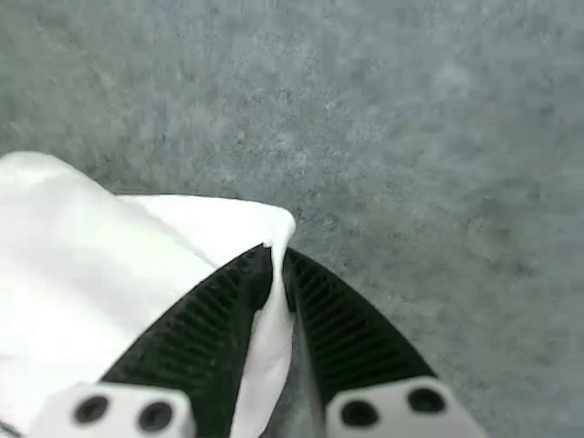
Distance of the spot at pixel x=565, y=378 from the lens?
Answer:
About 19.0 cm.
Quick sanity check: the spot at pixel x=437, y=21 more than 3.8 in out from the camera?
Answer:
Yep.
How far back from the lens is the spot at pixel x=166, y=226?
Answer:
About 14.9 cm.
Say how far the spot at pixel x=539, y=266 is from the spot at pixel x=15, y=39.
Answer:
About 23.3 cm.
